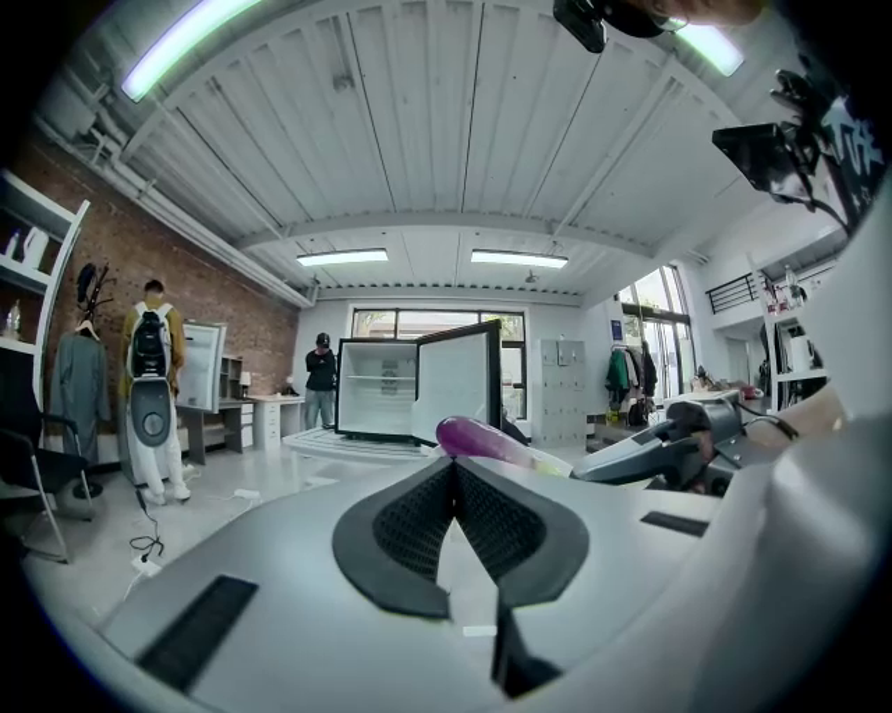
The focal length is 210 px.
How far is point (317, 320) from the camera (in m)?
3.921
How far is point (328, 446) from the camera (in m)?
0.818
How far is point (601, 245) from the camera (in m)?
2.122
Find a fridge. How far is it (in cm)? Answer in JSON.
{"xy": [397, 387], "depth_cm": 116.3}
